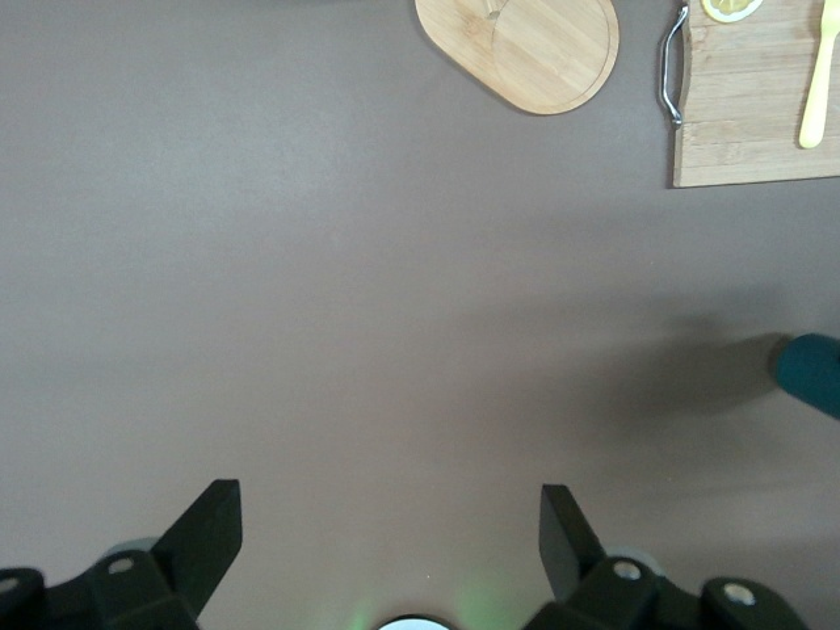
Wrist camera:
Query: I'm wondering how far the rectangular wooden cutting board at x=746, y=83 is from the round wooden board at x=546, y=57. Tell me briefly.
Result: I'd say 20.5 centimetres.
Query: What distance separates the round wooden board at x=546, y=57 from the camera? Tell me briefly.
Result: That's 51.3 centimetres.
